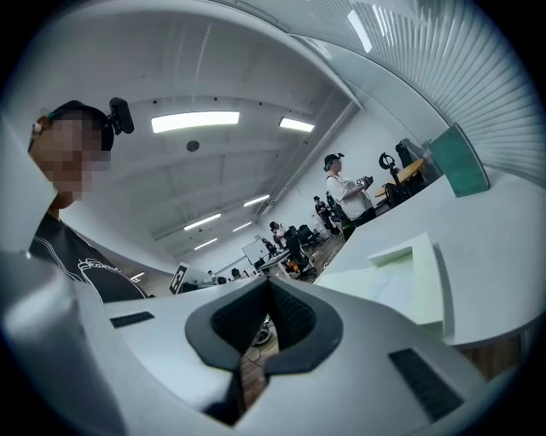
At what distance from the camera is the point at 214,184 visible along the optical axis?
420.7 cm

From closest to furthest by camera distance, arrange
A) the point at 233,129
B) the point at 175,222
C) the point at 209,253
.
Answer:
the point at 233,129 → the point at 175,222 → the point at 209,253

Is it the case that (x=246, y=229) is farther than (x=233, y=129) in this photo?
Yes

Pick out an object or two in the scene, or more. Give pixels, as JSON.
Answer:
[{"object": "sheet", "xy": [396, 285]}]

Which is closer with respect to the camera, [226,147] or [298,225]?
[226,147]

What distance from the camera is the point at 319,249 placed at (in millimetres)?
4351

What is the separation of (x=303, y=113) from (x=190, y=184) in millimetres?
4257

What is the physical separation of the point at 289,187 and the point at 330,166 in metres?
4.546

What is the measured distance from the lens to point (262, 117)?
2953mm

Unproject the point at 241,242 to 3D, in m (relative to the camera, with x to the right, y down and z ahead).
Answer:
(-1.543, 1.315, 6.254)

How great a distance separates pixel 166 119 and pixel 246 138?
255.6 centimetres

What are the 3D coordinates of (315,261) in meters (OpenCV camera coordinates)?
(1.271, 1.330, 3.575)

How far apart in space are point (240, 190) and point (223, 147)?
2401 mm

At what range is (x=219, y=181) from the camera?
4.248 meters

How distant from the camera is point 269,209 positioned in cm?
732.2

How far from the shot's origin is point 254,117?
283.8 cm

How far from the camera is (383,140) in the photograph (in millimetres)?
2665

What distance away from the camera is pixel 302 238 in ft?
17.657
